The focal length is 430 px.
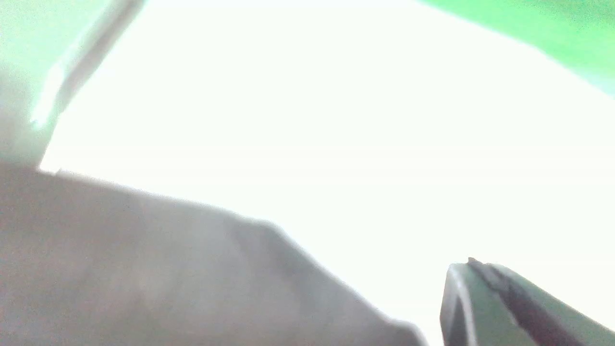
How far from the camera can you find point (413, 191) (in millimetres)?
179

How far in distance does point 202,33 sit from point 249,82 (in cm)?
3.6

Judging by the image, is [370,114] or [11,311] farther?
[370,114]

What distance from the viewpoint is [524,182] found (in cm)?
18.3

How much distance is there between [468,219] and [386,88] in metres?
0.069

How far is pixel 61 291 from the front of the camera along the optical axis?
0.143 m

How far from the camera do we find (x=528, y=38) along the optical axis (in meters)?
0.207

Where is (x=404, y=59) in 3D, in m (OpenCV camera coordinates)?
(0.041, -0.057, 0.206)

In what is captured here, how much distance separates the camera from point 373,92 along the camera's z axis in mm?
198

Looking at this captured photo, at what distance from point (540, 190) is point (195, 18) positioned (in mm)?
174

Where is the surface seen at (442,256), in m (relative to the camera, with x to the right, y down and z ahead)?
(0.048, 0.029, 0.166)

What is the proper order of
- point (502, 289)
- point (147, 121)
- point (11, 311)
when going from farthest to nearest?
point (147, 121) > point (11, 311) > point (502, 289)

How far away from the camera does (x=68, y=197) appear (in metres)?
0.166

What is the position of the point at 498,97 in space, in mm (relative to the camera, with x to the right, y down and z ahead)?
(83, -38, 200)

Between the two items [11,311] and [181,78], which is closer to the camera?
[11,311]

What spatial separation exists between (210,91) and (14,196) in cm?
8.6

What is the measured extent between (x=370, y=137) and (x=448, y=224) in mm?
49

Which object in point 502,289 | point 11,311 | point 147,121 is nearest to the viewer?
point 502,289

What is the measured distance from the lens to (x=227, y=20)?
211 millimetres

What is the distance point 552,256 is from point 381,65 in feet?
0.358

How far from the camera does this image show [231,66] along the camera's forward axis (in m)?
0.200

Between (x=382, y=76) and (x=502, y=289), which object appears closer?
(x=502, y=289)

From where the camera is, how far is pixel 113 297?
0.471 ft
